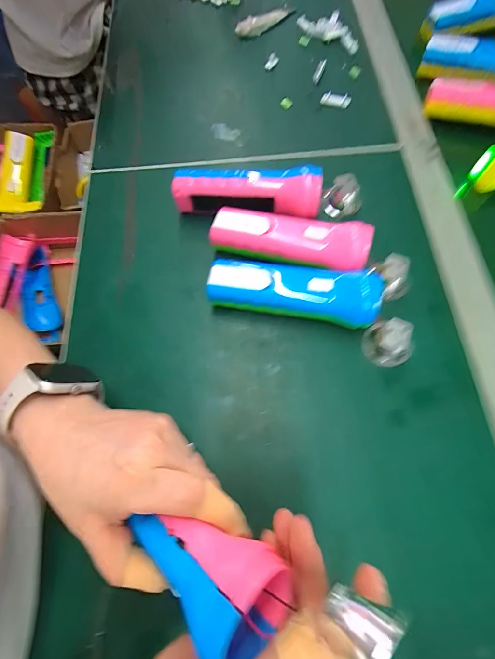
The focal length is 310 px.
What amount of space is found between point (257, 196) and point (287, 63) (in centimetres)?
27.0

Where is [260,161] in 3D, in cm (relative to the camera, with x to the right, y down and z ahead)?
(1.7, -21.3, 39.8)

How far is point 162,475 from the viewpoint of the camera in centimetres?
17.7

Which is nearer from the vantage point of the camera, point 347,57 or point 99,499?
point 99,499

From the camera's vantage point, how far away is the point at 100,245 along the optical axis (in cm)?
35.8

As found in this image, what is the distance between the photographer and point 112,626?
237 millimetres

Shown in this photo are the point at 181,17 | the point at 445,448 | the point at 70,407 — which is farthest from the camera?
the point at 181,17

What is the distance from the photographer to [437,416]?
28.0 cm

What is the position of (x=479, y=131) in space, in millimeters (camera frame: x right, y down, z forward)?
(283, -242, 383)

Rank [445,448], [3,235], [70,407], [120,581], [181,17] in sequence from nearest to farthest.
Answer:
[120,581], [70,407], [445,448], [3,235], [181,17]

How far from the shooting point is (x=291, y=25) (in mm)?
468

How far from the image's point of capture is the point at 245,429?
0.285m

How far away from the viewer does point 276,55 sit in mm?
445

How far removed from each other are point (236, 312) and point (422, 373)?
189mm

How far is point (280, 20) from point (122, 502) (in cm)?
63.5

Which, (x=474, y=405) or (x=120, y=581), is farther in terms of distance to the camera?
(x=474, y=405)

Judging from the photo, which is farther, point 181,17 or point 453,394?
point 181,17

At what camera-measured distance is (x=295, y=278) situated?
0.958ft

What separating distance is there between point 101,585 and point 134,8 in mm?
822

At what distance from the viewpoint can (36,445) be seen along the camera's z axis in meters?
0.192

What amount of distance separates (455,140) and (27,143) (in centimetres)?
69.2

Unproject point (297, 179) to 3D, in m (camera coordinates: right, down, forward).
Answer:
(0.051, -0.152, 0.318)

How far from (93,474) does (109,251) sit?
257 mm
